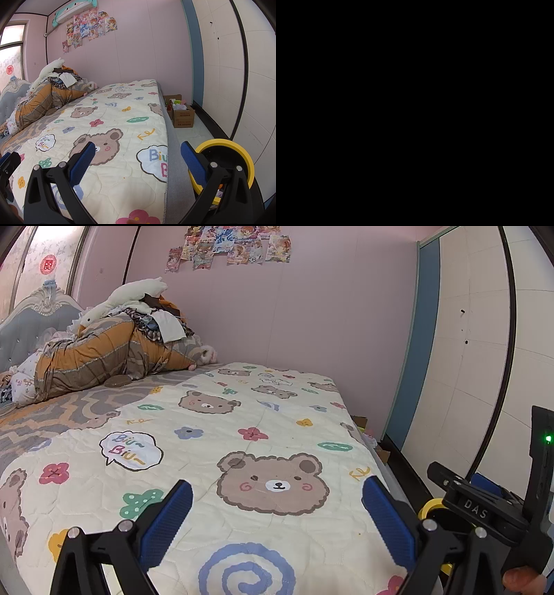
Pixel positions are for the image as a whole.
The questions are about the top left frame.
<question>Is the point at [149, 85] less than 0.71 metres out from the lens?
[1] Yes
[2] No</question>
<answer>[2]</answer>
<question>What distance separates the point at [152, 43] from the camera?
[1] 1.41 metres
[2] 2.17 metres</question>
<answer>[1]</answer>
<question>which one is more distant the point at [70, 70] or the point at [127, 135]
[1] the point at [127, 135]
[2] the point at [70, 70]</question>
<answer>[2]</answer>
